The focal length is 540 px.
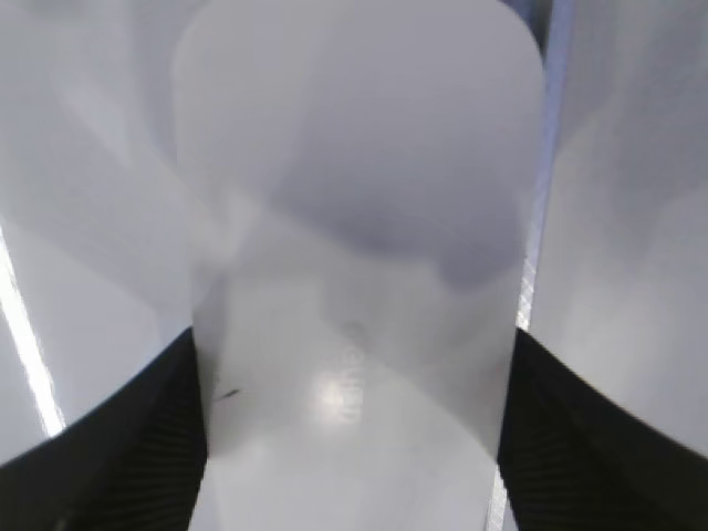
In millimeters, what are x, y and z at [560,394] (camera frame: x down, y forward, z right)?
(24, 88, 33)

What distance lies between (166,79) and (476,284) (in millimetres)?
76

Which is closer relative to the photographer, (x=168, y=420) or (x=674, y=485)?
(x=674, y=485)

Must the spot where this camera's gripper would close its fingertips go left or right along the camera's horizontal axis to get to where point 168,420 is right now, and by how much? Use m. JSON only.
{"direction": "left", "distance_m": 0.029}

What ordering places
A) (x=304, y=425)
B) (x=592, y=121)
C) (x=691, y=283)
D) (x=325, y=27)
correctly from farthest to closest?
(x=691, y=283) > (x=592, y=121) > (x=304, y=425) > (x=325, y=27)

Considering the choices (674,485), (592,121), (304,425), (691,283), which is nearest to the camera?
(674,485)

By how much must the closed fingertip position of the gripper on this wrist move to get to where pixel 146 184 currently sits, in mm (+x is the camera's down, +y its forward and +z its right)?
(-39, 3, -47)

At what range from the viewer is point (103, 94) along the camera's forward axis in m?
0.115

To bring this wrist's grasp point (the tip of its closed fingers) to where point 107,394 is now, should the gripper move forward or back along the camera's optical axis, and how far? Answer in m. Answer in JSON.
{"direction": "forward", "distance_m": 0.028}

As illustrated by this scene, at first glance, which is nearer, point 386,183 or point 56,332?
point 386,183

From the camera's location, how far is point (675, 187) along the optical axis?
13.8cm

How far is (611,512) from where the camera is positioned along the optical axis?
2.65 inches

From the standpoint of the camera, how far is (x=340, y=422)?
106mm

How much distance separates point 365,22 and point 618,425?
0.234ft

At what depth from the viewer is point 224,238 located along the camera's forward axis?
94 mm

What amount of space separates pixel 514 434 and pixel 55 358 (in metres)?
0.116

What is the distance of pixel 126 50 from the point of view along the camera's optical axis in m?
0.112

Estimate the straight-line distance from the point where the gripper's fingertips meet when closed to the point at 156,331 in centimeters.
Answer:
5.4

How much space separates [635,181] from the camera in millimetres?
137

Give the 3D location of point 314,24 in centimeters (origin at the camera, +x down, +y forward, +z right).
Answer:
(-3.4, 8.5, -0.7)

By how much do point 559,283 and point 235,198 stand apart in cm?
9.7

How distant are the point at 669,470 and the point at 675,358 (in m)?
0.108

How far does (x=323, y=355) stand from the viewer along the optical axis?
10.1cm

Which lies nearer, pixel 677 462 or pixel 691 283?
pixel 677 462

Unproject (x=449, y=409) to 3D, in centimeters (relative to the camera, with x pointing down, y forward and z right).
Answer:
(3.2, 10.6, 1.8)

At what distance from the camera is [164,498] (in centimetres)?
8.6

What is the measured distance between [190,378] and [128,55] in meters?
0.067
